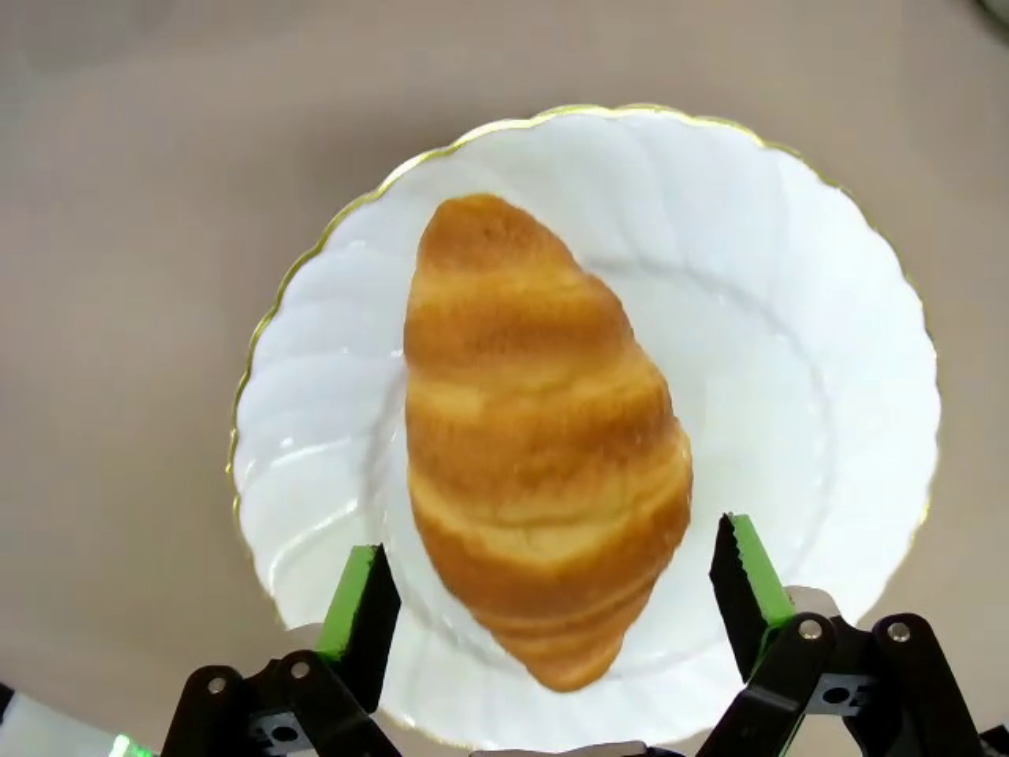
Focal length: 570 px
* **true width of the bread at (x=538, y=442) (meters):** 0.066
